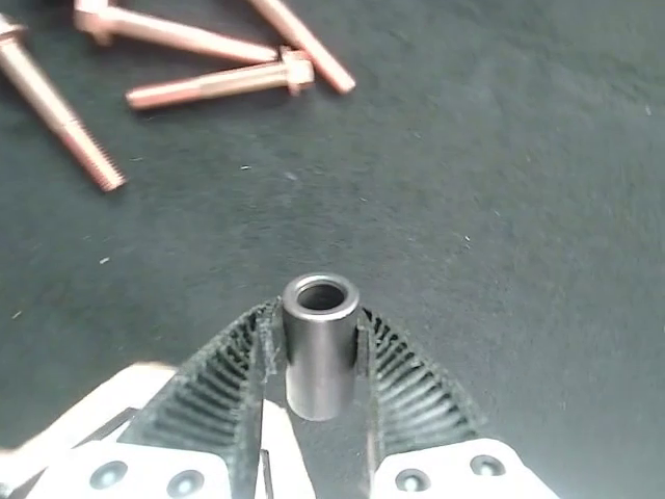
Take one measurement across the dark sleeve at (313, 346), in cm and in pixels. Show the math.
Real size: about 1.9 cm
Opposite edges: (286, 348), (356, 345)
Size in the image = sqrt((356 - 286)^2 + (348 - 345)^2) = 70 px
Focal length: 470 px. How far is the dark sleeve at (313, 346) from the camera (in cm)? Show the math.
Depth = focal length * real size / size in the image = 470 * 1.9 / 70 = 12.8 cm
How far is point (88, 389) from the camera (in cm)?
21.0
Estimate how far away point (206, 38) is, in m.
0.20
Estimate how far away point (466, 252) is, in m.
0.24
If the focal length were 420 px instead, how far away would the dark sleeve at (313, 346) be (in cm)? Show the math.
Depth = focal length * real size / size in the image = 420 * 1.9 / 70 = 11.4 cm
